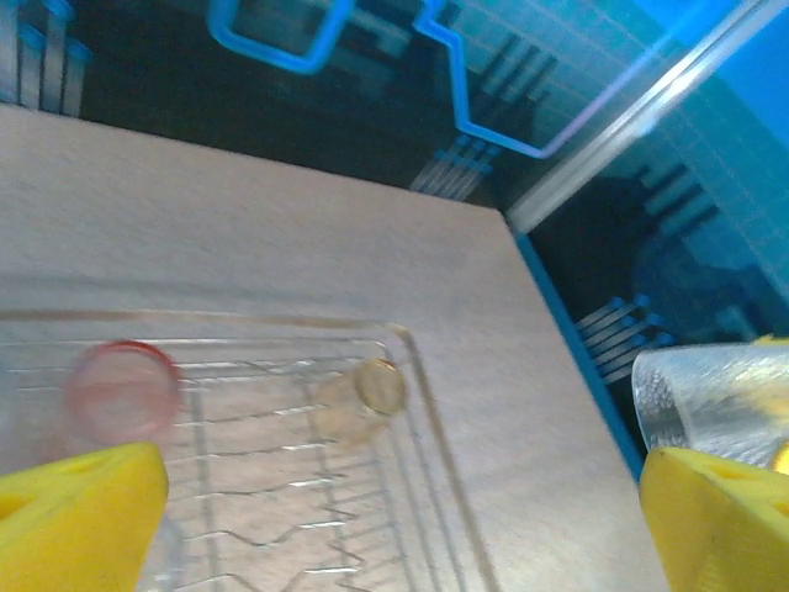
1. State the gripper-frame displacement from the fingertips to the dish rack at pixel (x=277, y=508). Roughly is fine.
You'd move 0.11 metres left, 0.29 metres down and 0.23 metres forward.
